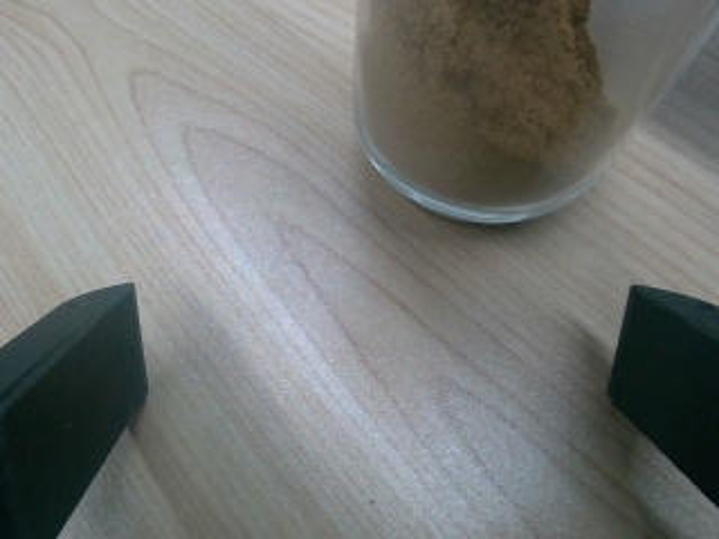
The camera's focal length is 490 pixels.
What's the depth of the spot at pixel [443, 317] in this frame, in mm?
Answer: 102
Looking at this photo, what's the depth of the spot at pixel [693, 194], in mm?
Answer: 119
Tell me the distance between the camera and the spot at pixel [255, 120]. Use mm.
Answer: 126
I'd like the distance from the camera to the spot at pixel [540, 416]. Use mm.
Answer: 93
